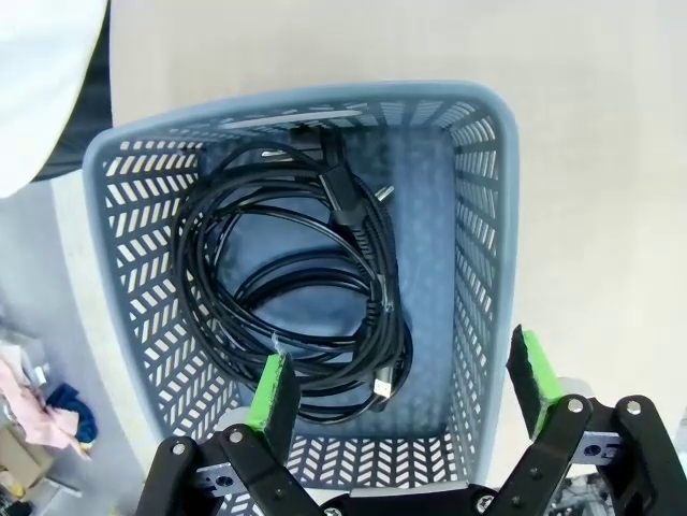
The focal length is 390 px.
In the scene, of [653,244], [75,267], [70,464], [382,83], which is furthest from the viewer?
[70,464]

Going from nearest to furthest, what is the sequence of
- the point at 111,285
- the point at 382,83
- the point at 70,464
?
the point at 382,83, the point at 111,285, the point at 70,464

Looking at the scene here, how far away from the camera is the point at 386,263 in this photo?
226 millimetres

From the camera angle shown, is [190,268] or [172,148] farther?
[190,268]

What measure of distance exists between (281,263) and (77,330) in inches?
71.32

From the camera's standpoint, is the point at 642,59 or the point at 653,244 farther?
the point at 653,244

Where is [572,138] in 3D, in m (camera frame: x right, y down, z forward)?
(0.176, -0.097, 0.254)

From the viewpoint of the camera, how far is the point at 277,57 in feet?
0.875

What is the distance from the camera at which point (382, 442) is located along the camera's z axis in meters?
0.351

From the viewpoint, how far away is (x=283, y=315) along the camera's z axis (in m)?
0.328

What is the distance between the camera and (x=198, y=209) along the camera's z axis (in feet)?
0.827

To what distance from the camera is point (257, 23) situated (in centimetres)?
25.9

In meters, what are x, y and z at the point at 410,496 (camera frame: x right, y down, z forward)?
(0.015, 0.051, 0.075)

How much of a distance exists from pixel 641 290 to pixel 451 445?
225 mm

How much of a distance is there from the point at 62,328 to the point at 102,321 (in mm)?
338

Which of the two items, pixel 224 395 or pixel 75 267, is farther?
pixel 75 267

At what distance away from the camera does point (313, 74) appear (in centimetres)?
26.8

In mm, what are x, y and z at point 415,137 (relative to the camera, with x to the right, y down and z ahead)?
(52, -92, 269)

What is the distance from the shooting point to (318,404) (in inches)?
13.81

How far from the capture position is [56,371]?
5.607 feet

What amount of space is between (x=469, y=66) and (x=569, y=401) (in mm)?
244

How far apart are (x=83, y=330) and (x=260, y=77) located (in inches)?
71.57

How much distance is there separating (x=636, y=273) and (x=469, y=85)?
10.13 inches
